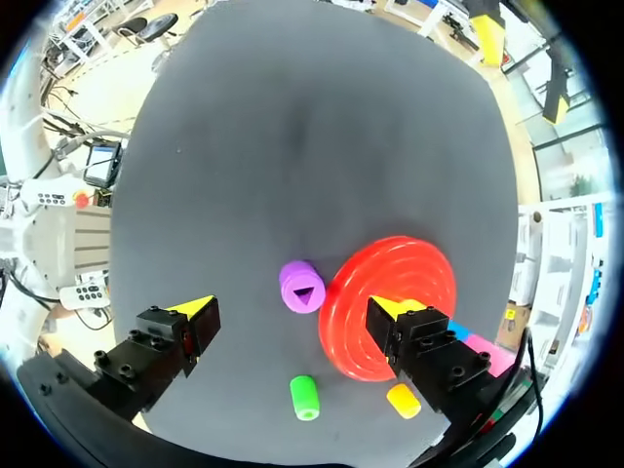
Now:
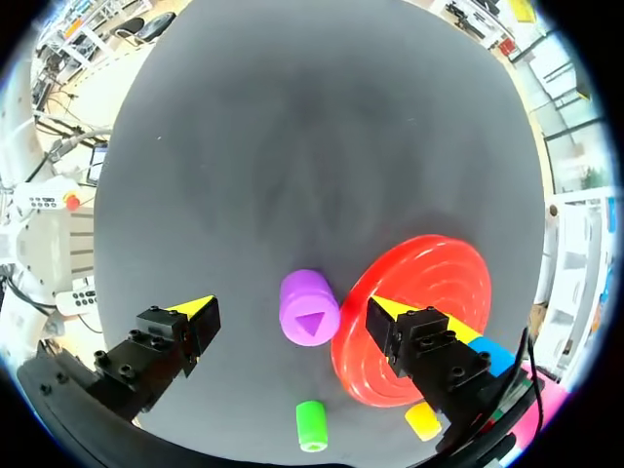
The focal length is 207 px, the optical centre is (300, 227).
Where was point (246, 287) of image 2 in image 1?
[250, 275]
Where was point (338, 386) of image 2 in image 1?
[327, 362]
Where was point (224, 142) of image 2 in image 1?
[234, 157]
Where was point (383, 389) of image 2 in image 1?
[367, 366]
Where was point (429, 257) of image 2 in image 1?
[397, 253]
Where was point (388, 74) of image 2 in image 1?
[372, 99]
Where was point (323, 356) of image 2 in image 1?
[313, 335]
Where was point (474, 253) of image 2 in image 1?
[439, 251]
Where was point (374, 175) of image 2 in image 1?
[354, 187]
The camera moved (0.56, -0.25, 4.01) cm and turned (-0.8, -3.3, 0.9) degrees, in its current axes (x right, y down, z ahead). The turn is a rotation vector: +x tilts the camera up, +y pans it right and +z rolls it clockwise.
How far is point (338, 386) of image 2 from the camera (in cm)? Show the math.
Match in image 1: (327, 362)
Lens distortion: too large to triangulate
Depth ≈ 14.4 cm
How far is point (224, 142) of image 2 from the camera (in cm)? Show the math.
Match in image 1: (234, 157)
Lens distortion: too large to triangulate
Depth ≈ 14.4 cm
